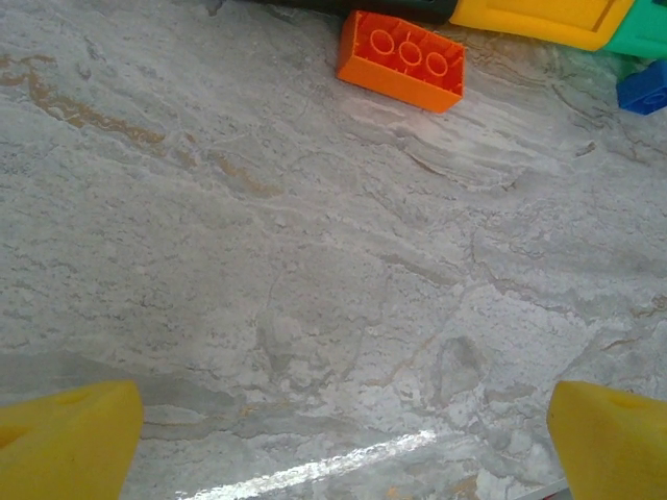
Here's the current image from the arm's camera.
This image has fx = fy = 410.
> In this frame rotated by 180 degrees, is the orange-red lego seen at x=401, y=74 to the right or left of the blue lego seen at x=643, y=88?
[A] right
[B] left
[A] right
> Scanning the image left to right, which of the blue lego seen at x=643, y=88 or the orange-red lego seen at x=401, y=74 would the arm reach last?
[A] the orange-red lego
[B] the blue lego
[B] the blue lego
